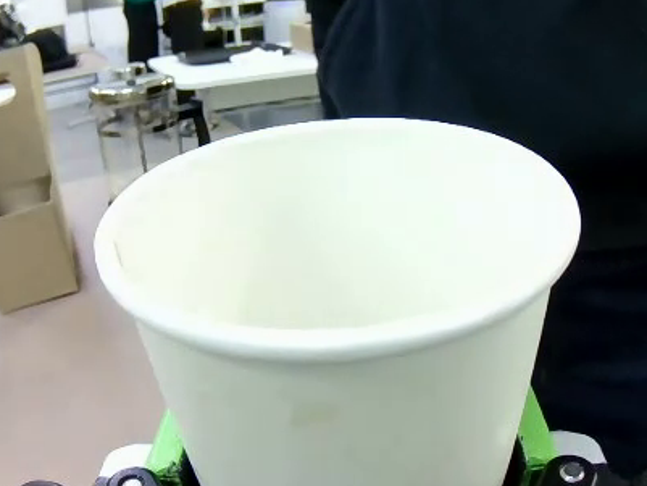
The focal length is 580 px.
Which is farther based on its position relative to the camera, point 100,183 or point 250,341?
point 100,183

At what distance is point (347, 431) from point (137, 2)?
478.7cm

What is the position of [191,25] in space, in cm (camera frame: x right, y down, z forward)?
(-94.4, -155.2, 394.1)

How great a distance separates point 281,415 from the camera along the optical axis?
2.90 inches

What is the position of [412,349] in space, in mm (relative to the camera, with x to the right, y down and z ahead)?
(10, 12, 67)

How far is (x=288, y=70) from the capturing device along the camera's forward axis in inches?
60.80

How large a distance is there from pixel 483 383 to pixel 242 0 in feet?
16.73

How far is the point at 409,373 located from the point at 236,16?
511.5 cm

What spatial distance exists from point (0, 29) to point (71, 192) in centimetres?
149.8

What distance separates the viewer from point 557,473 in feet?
0.30

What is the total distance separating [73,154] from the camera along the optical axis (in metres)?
3.91

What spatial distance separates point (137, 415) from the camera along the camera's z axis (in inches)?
14.59

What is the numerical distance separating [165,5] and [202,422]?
431.5 cm

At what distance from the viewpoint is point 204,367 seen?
0.07 meters

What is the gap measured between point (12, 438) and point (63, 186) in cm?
51.6

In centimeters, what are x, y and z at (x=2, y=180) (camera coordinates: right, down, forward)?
(-32.6, -6.4, 53.6)

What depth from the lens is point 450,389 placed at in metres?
0.07

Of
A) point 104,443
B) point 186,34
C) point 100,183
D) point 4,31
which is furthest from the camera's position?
point 186,34

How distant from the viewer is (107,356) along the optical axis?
0.43m

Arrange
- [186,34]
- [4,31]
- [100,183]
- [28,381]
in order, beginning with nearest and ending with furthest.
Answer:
[28,381] < [100,183] < [4,31] < [186,34]

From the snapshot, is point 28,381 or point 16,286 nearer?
point 28,381

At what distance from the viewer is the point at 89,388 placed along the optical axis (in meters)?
0.40

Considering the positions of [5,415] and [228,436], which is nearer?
[228,436]
